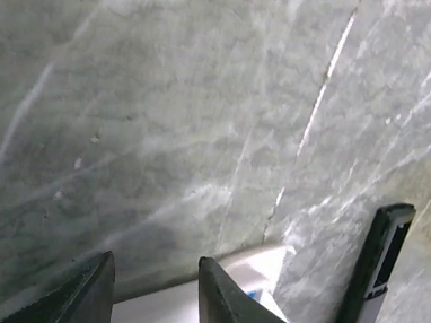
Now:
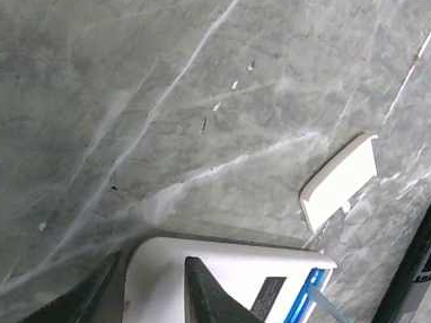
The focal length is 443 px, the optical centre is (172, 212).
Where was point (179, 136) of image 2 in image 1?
[13, 238]
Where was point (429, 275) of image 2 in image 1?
[382, 287]
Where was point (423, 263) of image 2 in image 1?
[374, 279]
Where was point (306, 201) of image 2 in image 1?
hidden
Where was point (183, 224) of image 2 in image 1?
out of view
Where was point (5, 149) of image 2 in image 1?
out of view
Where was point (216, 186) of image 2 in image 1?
hidden
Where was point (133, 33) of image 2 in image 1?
out of view
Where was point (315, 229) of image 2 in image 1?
hidden
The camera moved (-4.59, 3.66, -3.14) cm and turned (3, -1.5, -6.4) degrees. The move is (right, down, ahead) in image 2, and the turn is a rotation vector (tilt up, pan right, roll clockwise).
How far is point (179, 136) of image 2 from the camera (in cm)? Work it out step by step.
In image 1: (13, 238)
Lens distortion: small
Corrected for the turn = (13, 238) rotated by (-3, 1.5, 6.4) degrees = (22, 244)
Disparity in x = 22 - 179 = -157 px
Pixels from centre = 22 - 172 = -150 px
Depth = (focal length * move right - pixels from centre * move ahead) / disparity = (443 * (-4.59) - (-150) * (-3.14)) / (-157) = (-2033.37 - 471) / (-157) = -2504.37 / (-157) = 16.0 cm
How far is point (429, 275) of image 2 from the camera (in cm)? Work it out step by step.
In image 1: (382, 287)
Lens distortion: small
Corrected for the turn = (382, 287) rotated by (-3, 1.5, 6.4) degrees = (388, 336)
Disparity in y = 336 - 275 = 61 px
Pixels from centre = 336 - 212 = 124 px
Depth = (focal length * move down - pixels from centre * move ahead) / disparity = (443 * 3.66 - 124 * (-3.14)) / 61 = (1621.38 - (-389.36)) / 61 = 2010.74 / 61 = 33.0 cm
